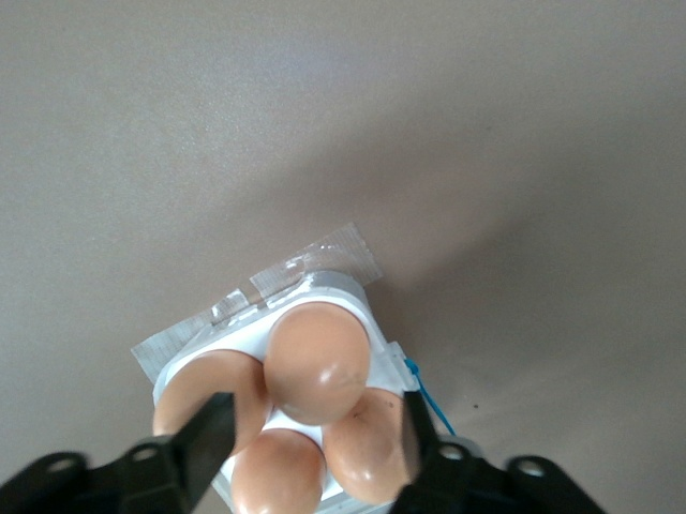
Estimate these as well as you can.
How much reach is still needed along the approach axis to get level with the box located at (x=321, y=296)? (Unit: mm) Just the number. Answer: 9
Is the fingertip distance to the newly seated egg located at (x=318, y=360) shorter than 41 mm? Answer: yes
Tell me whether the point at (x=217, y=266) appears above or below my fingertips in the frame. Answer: above
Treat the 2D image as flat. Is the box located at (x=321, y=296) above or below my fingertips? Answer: above
